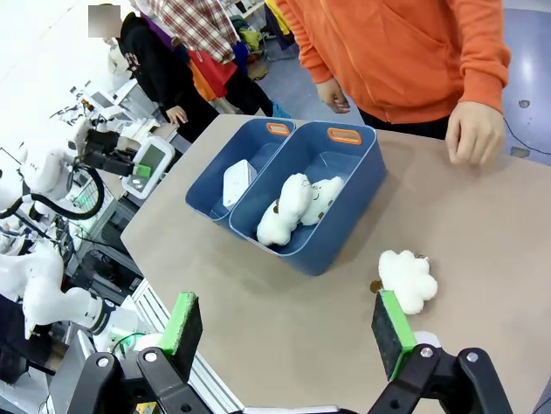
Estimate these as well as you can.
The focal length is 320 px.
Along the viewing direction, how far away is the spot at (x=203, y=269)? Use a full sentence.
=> In camera coordinates, the spot at (x=203, y=269) has a depth of 70.3cm.
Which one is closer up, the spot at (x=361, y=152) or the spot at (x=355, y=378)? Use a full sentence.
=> For the spot at (x=361, y=152) versus the spot at (x=355, y=378), closer to the camera is the spot at (x=355, y=378).
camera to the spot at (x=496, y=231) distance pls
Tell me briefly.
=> The spot at (x=496, y=231) sits 39.6cm from the camera.
